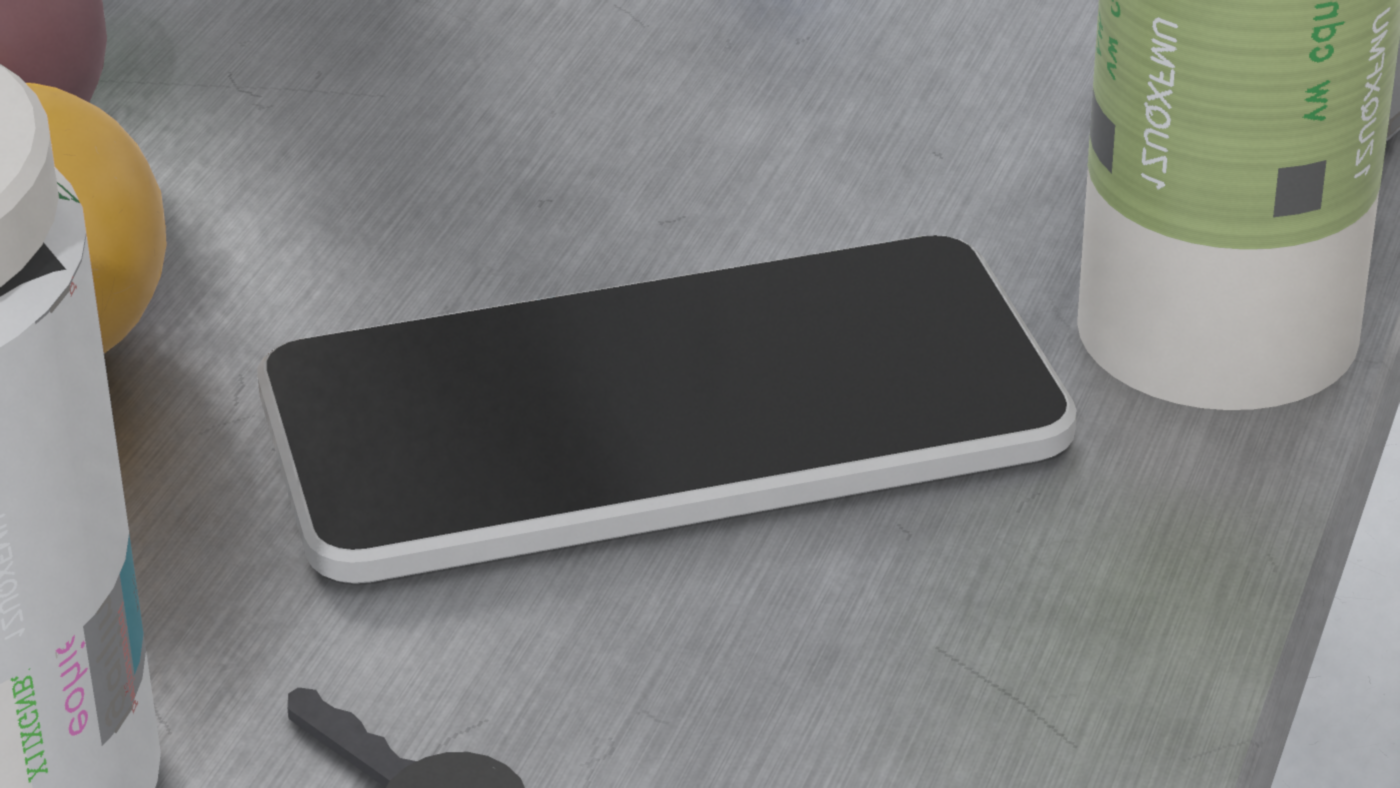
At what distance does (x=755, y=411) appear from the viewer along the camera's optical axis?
677 millimetres

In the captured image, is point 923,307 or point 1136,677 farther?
point 923,307

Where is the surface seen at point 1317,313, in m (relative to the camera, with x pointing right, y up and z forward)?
(0.126, 0.016, 0.681)

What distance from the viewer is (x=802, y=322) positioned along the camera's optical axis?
2.305 ft

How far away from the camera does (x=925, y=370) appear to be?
0.688 metres

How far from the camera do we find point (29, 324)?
0.512 metres

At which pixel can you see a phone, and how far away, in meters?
(654,406), 0.679 meters

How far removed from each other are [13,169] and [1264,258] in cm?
26.9

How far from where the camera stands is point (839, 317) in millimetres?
704

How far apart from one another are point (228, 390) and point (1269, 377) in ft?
0.711

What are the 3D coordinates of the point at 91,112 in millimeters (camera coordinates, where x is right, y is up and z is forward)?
(-126, 58, 687)

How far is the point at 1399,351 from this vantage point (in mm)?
713

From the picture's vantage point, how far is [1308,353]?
2.250ft

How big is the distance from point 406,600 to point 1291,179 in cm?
19.2

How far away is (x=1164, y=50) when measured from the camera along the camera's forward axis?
64.7cm

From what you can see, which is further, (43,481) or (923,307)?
(923,307)

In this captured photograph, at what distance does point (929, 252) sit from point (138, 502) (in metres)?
0.180
